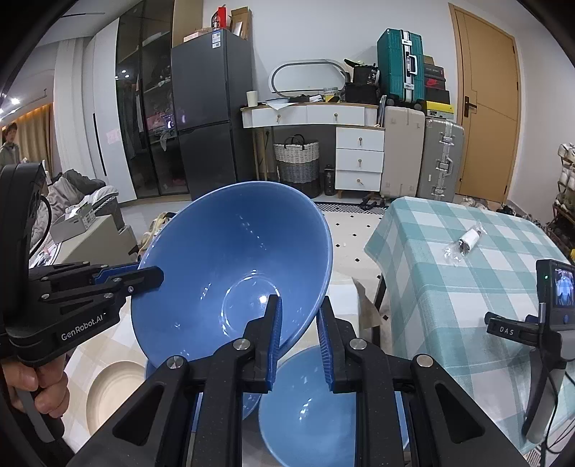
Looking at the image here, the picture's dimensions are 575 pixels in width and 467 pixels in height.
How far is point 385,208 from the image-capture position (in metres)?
1.547

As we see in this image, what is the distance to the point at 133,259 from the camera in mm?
1031

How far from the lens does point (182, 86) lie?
1.179m

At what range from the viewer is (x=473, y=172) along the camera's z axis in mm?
1680

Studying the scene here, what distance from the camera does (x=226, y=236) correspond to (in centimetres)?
20.4

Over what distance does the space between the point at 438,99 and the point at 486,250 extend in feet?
4.875

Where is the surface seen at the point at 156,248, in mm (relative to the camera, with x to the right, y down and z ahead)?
(-131, 0, 174)

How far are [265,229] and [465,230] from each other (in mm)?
533

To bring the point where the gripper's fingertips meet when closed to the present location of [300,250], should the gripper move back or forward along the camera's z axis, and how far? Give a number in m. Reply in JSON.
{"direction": "forward", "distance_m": 0.039}

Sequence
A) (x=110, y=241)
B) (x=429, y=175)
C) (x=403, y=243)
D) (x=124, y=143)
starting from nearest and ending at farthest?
(x=403, y=243) → (x=110, y=241) → (x=429, y=175) → (x=124, y=143)

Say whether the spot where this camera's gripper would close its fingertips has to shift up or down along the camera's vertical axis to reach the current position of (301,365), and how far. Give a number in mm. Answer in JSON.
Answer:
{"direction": "down", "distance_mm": 104}

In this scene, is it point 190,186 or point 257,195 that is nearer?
point 257,195

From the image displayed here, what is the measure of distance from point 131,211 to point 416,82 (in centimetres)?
285.1

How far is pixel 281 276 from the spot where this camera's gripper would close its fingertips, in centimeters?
6.0

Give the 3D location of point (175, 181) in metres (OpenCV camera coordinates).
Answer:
(-1.180, -0.641, 1.822)

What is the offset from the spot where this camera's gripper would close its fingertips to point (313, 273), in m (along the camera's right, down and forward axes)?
(0.009, -0.020, 0.015)

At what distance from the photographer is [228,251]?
0.673 ft

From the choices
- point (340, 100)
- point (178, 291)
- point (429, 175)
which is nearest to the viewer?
point (178, 291)

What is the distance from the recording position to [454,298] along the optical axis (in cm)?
28.4

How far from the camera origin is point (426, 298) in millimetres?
298

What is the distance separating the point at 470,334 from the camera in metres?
0.226

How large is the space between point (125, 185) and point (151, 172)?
1.567ft

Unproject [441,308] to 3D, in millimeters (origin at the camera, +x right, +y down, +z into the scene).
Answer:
(218, 91, 274)

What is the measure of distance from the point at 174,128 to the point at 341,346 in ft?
6.869

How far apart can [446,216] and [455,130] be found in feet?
3.989

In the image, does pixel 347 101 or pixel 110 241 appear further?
pixel 347 101

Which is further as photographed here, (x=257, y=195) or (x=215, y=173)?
(x=215, y=173)
